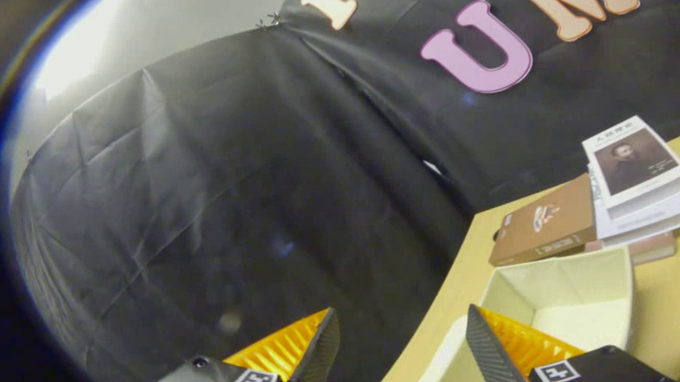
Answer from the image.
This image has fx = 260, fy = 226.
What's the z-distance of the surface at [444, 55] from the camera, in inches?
Roughly 28.1 in.
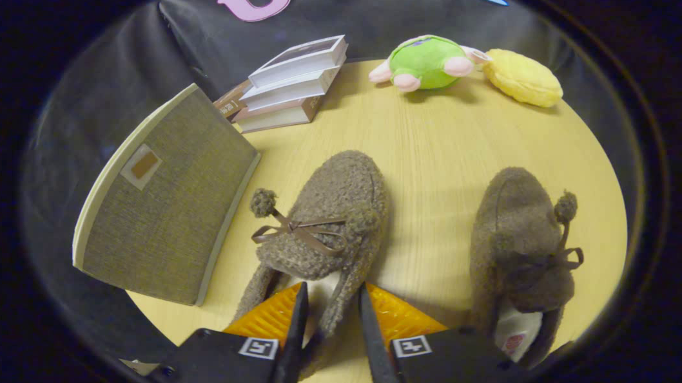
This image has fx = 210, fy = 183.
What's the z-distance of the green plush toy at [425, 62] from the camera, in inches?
Roughly 9.5 in.
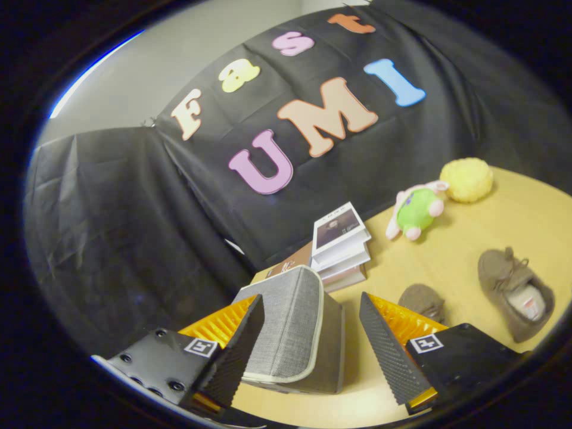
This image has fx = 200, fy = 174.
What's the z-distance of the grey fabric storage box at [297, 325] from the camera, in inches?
Roughly 8.9 in.
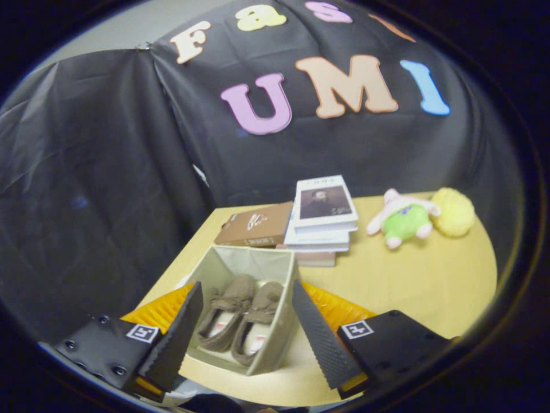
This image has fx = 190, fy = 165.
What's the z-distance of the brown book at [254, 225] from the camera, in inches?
Roughly 24.0 in.
